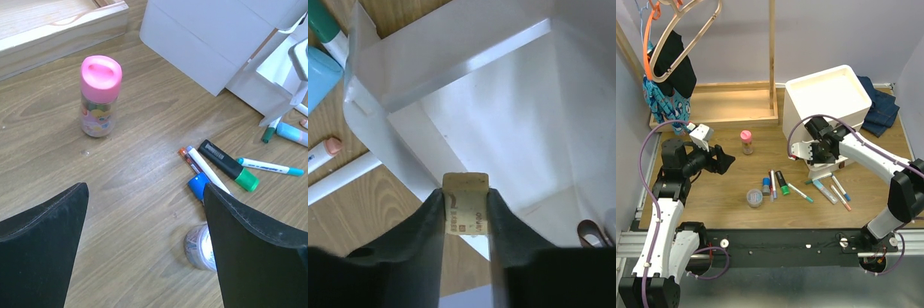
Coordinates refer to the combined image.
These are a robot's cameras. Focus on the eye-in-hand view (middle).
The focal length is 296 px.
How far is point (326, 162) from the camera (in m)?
0.220
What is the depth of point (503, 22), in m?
0.118
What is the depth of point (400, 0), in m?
0.156
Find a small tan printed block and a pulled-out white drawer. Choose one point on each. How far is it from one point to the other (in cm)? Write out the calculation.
Small tan printed block: pixel (465, 204), depth ≈ 13.4 cm
Pulled-out white drawer: pixel (460, 67), depth ≈ 11.0 cm
Offset in the image plane ≈ 5.5 cm
Depth offset = 13.4 - 11.0 = 2.4 cm
Total distance = √(offset in the image plane² + depth offset²) = √(5.5² + 2.4²) = 6.0 cm
